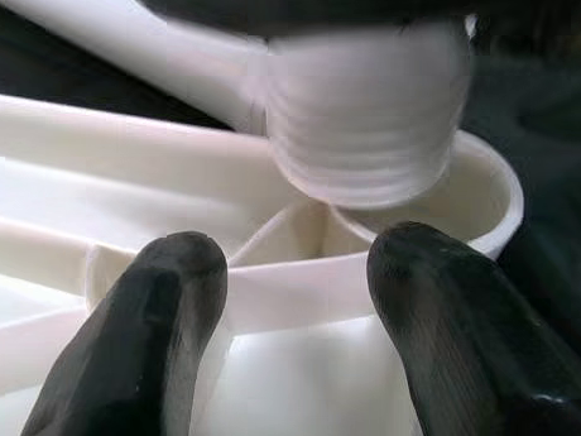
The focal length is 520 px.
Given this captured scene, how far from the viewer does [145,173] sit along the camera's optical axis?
7.12 inches

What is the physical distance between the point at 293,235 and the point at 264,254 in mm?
12

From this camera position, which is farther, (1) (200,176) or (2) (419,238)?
(1) (200,176)

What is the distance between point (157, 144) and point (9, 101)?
0.213 ft

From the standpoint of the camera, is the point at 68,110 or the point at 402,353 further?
the point at 68,110

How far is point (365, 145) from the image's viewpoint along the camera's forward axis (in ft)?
0.378

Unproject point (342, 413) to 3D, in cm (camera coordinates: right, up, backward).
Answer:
(1.3, -4.9, -13.1)

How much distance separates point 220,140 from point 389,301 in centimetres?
9.2

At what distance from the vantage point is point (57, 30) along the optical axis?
0.861 feet

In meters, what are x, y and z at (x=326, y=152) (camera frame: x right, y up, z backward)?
(0.008, 0.015, -0.118)

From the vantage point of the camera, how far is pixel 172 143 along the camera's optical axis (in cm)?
17.2

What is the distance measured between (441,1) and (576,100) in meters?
0.166

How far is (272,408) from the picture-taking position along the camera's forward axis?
132mm

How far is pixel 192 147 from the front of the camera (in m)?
0.170

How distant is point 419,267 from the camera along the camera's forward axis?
0.266 ft

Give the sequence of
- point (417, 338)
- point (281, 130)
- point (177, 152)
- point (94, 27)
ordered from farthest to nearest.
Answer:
point (94, 27) > point (177, 152) > point (281, 130) > point (417, 338)

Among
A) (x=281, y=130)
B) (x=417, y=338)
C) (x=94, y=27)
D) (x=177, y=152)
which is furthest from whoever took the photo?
(x=94, y=27)

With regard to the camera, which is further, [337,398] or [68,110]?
[68,110]

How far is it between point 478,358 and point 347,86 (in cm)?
5.9

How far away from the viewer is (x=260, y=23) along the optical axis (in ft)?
0.267

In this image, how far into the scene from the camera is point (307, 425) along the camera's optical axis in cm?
12.9

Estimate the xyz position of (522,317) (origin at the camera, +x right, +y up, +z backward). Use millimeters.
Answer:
(29, -12, -66)
